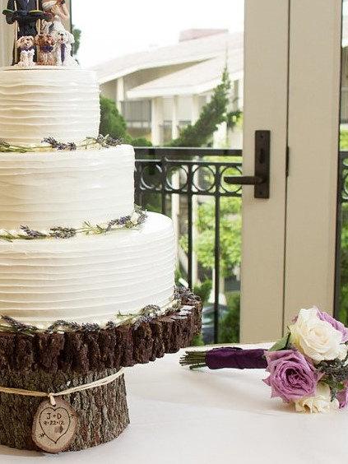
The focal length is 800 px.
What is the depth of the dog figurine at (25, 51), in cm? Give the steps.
Edge pixels: (25, 36), (26, 67)
Physical size ≈ 5.1 cm
Size in the image = √((26 - 25)² + (67 - 36)²) = 31 px
Depth = focal length · physical size / size in the image = 800 · 5.1 / 31 = 131.6 cm
